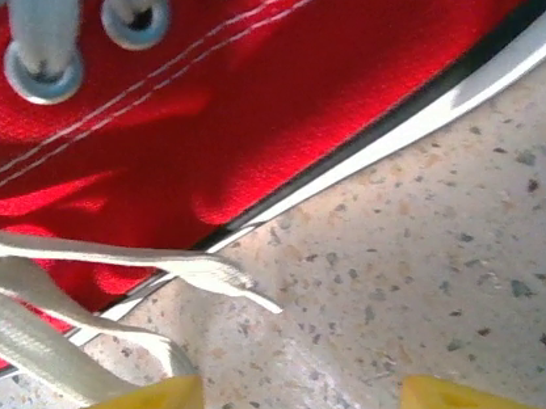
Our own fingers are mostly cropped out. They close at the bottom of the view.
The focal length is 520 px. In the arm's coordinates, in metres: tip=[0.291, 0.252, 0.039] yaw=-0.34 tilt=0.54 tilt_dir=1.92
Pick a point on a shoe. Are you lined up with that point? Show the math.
Shoe: at (122, 77)
Where the gripper would land: (346, 352)
Offset right in the picture ≈ -0.019 m
Offset up in the picture ≈ 0.056 m
Picture right, in the arm's axes = (cos(yaw), sin(yaw)) = (cos(-0.34), sin(-0.34)) = (0.943, -0.333)
Picture up, in the arm's axes = (-sin(yaw), cos(yaw)) = (0.333, 0.943)
Move = offset right × picture right + offset up × picture up = -0.019 × (0.943, -0.333) + 0.056 × (0.333, 0.943) = (0.001, 0.059) m
Target = tip + move = (0.291, 0.252) + (0.001, 0.059) = (0.292, 0.311) m
Length of the move = √(0.001² + 0.059²) = 0.059 m
Lined up (within 0.02 m)? 0.059 ≥ 0.02, so no
